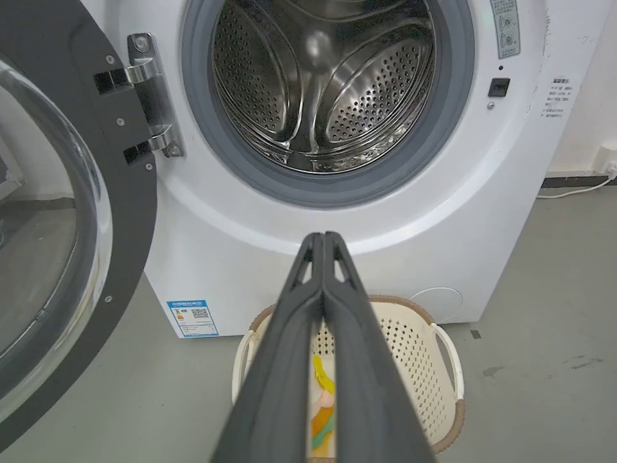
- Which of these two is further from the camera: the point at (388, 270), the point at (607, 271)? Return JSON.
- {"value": "point at (607, 271)"}
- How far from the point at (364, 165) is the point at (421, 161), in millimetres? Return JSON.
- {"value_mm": 85}
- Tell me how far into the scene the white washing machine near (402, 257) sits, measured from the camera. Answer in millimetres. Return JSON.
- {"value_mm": 502}
